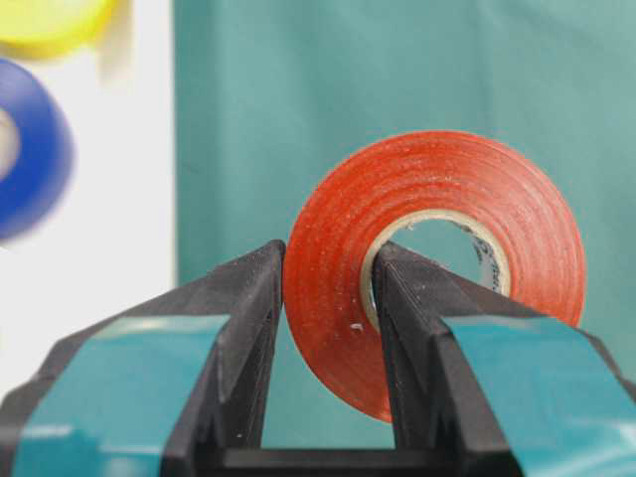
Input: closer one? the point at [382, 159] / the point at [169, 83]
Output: The point at [382, 159]
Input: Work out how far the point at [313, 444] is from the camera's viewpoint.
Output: ~0.241 meters
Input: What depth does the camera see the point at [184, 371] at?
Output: ~0.084 meters
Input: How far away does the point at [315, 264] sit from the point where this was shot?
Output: ~0.142 meters
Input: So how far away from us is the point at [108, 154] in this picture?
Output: ~0.265 meters
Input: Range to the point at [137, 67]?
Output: ~0.274 meters
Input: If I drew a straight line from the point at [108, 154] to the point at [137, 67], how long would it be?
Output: ~0.041 meters
